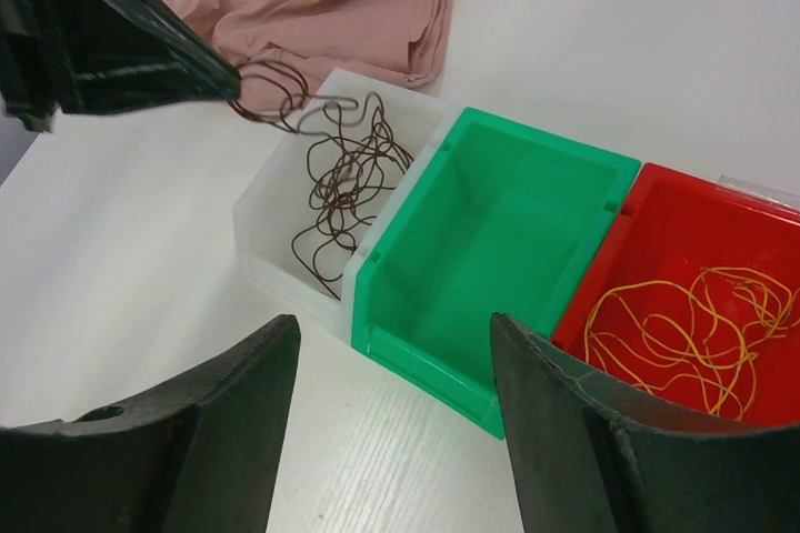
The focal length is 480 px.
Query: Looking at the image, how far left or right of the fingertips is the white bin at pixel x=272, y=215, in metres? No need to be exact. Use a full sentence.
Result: Seen from the wrist camera, the white bin at pixel x=272, y=215 is offset from the fingertips by 0.10 metres left.
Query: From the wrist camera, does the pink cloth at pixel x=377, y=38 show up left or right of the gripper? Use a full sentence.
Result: Horizontally, the pink cloth at pixel x=377, y=38 is offset from the gripper to the left.
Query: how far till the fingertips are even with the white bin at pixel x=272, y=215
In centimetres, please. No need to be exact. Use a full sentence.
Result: For the fingertips to be even with the white bin at pixel x=272, y=215, the arm must advance 19 centimetres.
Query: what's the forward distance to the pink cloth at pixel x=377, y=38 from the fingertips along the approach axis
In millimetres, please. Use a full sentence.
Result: Moving straight along its axis, the tool tip reaches the level of the pink cloth at pixel x=377, y=38 after 381 millimetres.
